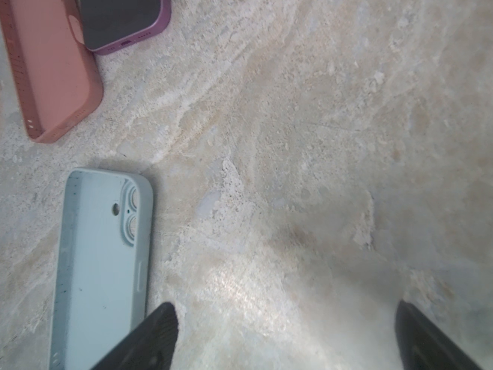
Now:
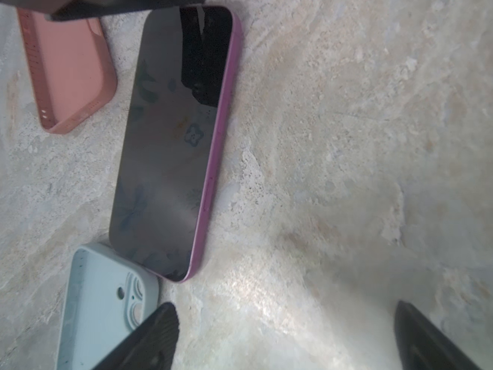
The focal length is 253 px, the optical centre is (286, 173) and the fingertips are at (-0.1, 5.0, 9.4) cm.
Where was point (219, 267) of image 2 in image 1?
[201, 273]
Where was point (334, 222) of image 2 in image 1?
[309, 228]
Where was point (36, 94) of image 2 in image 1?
[22, 104]
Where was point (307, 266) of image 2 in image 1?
[285, 270]
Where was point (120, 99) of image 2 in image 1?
[104, 109]
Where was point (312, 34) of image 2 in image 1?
[287, 47]
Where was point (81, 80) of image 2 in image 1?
[67, 90]
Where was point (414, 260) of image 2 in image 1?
[384, 263]
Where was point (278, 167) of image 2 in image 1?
[256, 176]
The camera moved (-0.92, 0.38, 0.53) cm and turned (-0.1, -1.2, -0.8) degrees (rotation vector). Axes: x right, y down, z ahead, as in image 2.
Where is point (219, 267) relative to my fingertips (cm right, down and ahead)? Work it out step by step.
Same point in image 1: (201, 273)
Lens distortion: small
With the camera's turn undone = (201, 273) rotated by (0.1, 1.2, 0.8) degrees = (206, 271)
Disparity in x = 206 - 219 = -13 px
Pixels from centre = 206 - 286 = -80 px
Depth = (focal length × move right - pixels from centre × move ahead) / disparity = (253 × (-0.92) - (-80) × 0.53) / (-13) = (-232.76 - (-42.4)) / (-13) = -190.36 / (-13) = 14.6 cm
Right of the camera ≈ -3.9 cm
Down from the camera ≈ 5.1 cm
From the fingertips = (right, down, depth) - fingertips = (-3.9, 5.1, 14.6) - (-0.1, 5.0, 9.4) = (-3.8, 0.1, 5.2) cm
Between the fingers? no
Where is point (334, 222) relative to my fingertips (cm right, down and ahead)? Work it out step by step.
Same point in image 1: (309, 228)
Lens distortion: small
With the camera's turn undone = (309, 228) rotated by (0.1, 1.2, 0.8) degrees = (314, 228)
Disparity in x = 314 - 334 = -20 px
Pixels from centre = 314 - 286 = 28 px
Depth = (focal length × move right - pixels from centre × move ahead) / disparity = (253 × (-0.92) - 28 × 0.53) / (-20) = (-232.76 - 14.84) / (-20) = -247.6 / (-20) = 12.4 cm
Right of the camera = (x - centre x) × depth / focal length = (334 - 286) × 12.4 / 253 = 2.4 cm
Down from the camera = (y - centre y) × depth / focal length = (222 - 173) × 12.4 / 253 = 2.4 cm
From the fingertips = (right, down, depth) - fingertips = (2.4, 2.4, 12.4) - (-0.1, 5.0, 9.4) = (2.5, -2.6, 3.0) cm
Between the fingers? no
